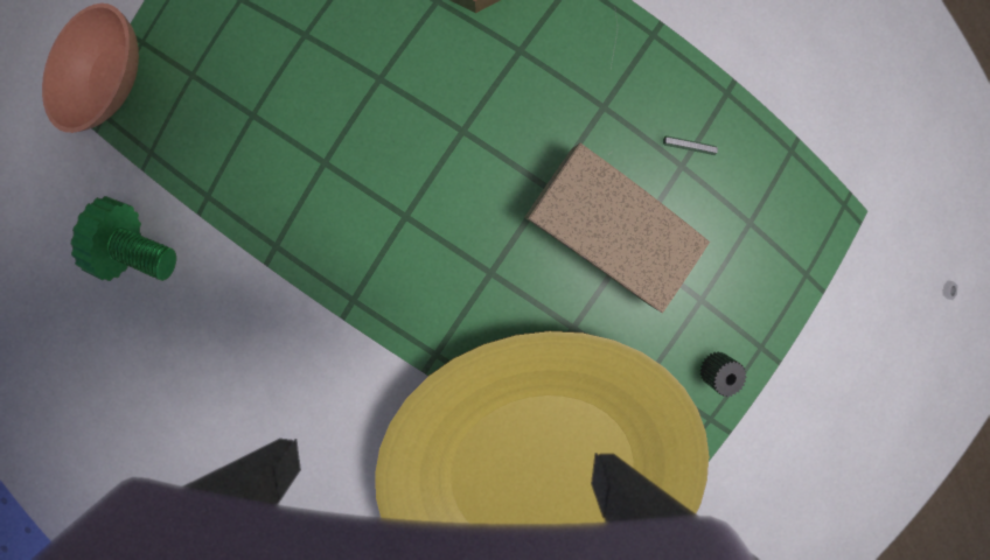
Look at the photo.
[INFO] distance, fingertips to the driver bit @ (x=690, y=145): 21 cm
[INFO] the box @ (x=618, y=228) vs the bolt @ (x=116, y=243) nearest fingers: The box
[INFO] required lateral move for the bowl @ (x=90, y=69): Left
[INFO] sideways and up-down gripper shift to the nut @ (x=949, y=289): 36 cm to the right / 2 cm up
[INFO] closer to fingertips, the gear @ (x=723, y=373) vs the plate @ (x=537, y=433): The plate
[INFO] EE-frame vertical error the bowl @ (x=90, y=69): 17 cm up
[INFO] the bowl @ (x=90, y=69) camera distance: 23 cm
